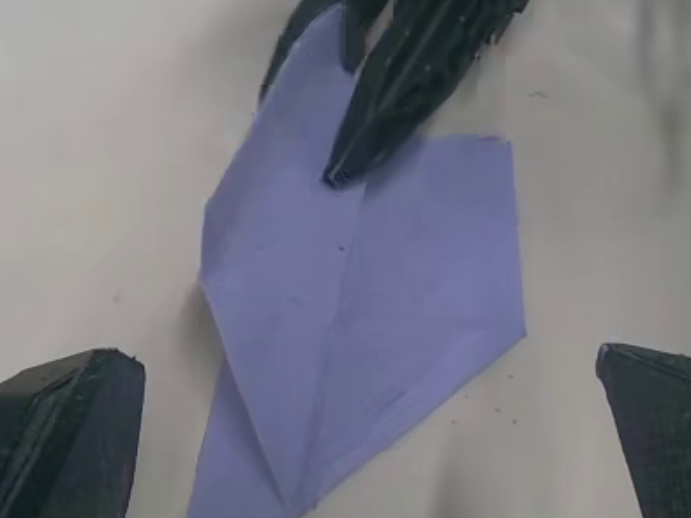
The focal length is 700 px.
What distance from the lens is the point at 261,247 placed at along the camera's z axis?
6.89 inches

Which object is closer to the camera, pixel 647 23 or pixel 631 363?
pixel 631 363

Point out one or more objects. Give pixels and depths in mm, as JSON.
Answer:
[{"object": "paper", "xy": [362, 310], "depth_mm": 172}]

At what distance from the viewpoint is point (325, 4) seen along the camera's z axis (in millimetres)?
206

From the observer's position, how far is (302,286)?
172 mm

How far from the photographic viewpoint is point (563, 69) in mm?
236

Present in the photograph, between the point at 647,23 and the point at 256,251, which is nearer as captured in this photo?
the point at 256,251

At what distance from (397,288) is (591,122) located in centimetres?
9.2

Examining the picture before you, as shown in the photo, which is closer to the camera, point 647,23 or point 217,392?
point 217,392

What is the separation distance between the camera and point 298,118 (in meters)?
0.19

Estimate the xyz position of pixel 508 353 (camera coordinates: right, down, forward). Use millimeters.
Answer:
(39, 23, 170)

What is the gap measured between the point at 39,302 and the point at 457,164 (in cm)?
12.1

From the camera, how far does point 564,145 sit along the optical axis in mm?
215

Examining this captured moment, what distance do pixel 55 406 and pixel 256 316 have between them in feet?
0.31

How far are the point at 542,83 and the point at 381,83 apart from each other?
2.71 inches

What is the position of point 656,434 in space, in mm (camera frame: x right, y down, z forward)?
(39, 22, 86)

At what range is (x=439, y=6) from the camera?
0.648 ft

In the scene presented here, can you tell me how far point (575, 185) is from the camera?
0.675ft
